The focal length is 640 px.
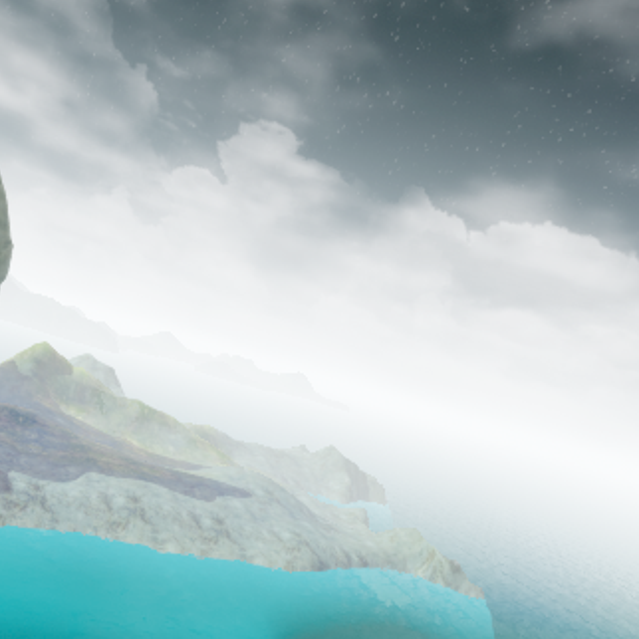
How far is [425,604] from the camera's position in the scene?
59959 mm

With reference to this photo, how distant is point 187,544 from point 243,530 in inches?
258

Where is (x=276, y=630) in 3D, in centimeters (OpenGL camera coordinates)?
(-327, -2303, -4444)

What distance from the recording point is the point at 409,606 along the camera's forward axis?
59883 millimetres

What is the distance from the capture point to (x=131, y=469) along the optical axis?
2143 inches

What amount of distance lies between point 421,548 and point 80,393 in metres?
43.8

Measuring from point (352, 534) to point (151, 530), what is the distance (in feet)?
84.1

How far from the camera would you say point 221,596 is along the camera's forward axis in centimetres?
4344

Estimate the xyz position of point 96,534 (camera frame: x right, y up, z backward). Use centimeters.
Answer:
(-1680, -1618, -4435)

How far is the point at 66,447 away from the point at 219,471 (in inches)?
653

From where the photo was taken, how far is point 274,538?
176 ft

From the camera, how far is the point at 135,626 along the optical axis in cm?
3599

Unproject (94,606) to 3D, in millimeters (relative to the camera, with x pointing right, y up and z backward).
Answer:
(-14101, -17920, -36443)

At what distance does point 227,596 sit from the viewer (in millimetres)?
43751

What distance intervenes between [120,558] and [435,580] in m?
32.2

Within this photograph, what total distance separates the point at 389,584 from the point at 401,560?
295 centimetres

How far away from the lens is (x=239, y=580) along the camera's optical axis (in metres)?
46.6

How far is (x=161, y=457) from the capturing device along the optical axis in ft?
229
